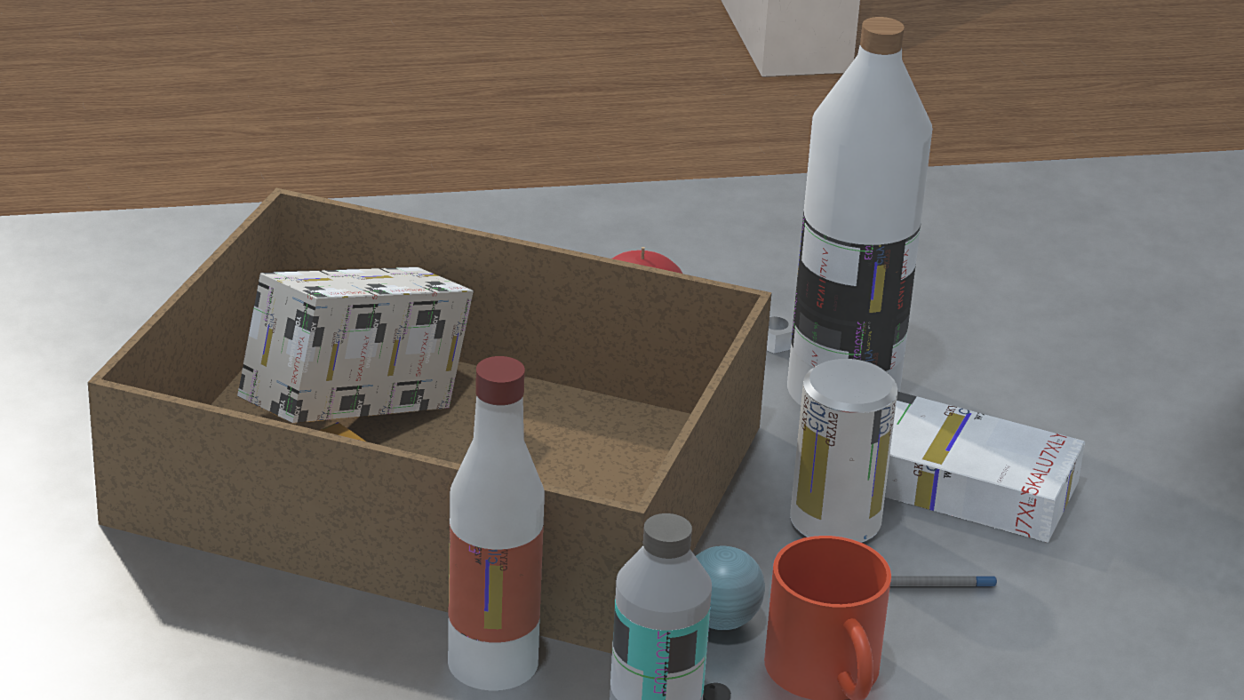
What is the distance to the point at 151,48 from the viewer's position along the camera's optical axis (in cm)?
453.4

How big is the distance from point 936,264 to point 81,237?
72.0cm

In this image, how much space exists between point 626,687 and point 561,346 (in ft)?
1.310

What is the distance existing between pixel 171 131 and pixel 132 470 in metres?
2.554

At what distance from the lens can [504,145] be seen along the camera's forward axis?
14.073 feet

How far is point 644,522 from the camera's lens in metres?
1.676

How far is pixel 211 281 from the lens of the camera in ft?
6.278

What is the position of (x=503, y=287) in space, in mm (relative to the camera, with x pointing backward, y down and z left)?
(-1980, -48, 91)

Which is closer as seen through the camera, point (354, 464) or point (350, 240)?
point (354, 464)

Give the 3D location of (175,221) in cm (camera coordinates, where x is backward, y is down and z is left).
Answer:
(-220.0, -10.9, 37.9)

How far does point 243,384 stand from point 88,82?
266.5cm

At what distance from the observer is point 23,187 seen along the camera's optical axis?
4.093m

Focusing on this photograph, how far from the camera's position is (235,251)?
6.378 feet

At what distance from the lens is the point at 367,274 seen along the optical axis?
191.6 cm

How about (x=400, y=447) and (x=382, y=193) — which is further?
(x=382, y=193)

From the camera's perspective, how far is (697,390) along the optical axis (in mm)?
1969

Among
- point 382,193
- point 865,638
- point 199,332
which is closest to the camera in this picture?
point 865,638
